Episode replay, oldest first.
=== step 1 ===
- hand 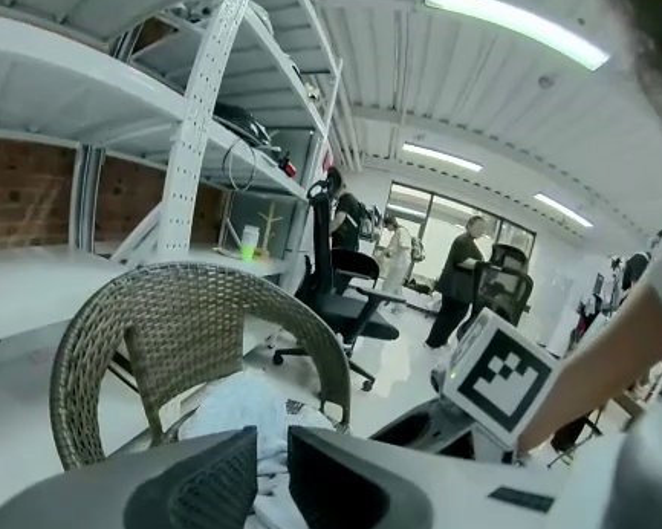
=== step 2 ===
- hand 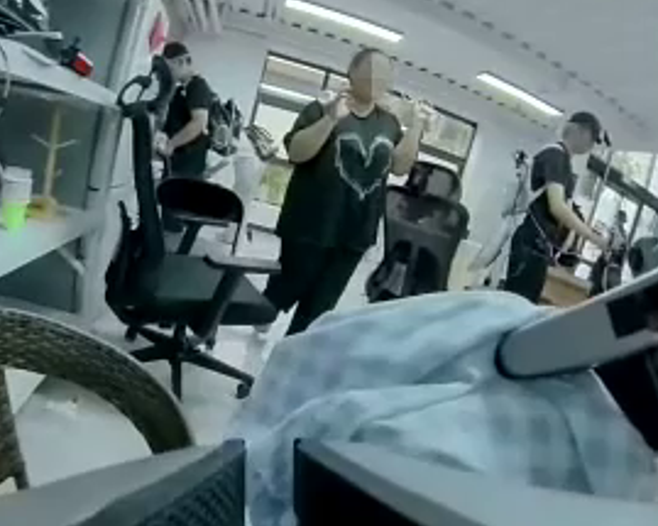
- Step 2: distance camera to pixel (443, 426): 0.15 m.
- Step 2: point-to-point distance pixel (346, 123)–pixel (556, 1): 2.56 m.
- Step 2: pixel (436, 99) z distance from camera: 5.02 m.
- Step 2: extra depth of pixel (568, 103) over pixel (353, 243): 2.40 m.
